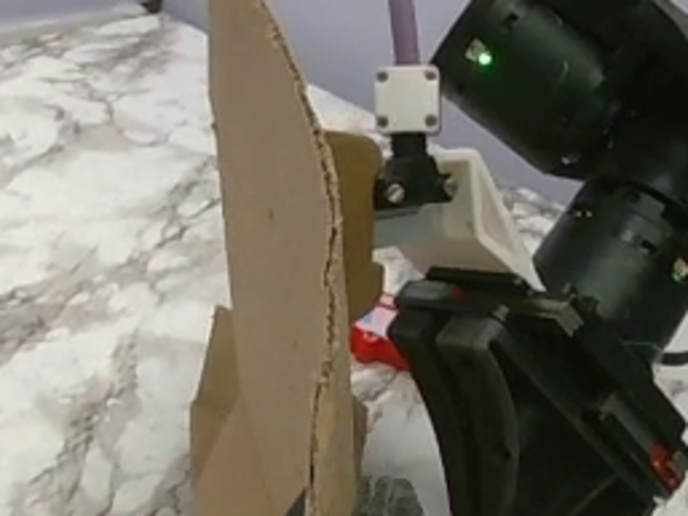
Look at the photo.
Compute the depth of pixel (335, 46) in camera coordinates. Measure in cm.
85.9 centimeters.
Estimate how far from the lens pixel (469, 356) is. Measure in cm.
31.7 centimeters.
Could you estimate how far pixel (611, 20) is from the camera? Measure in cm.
35.0 centimeters.
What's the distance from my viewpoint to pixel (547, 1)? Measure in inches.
14.0 inches.
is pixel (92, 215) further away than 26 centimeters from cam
Yes.
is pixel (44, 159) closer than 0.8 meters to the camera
Yes.
